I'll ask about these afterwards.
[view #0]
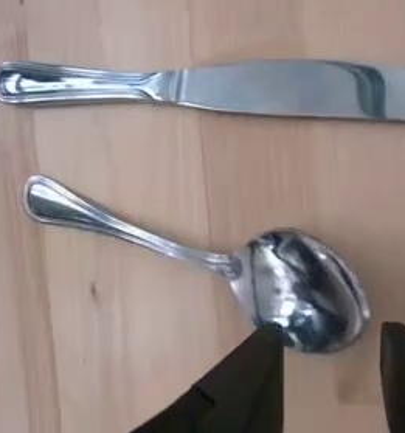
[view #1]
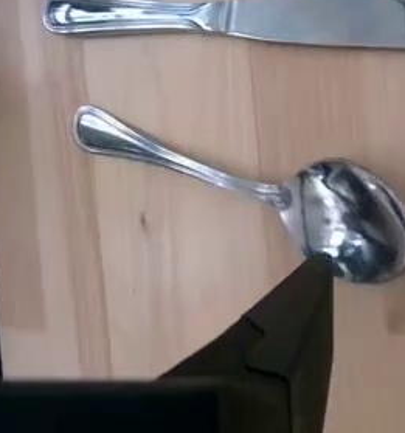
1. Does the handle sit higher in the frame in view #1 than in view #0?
Yes.
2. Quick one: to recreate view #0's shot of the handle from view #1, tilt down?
No.
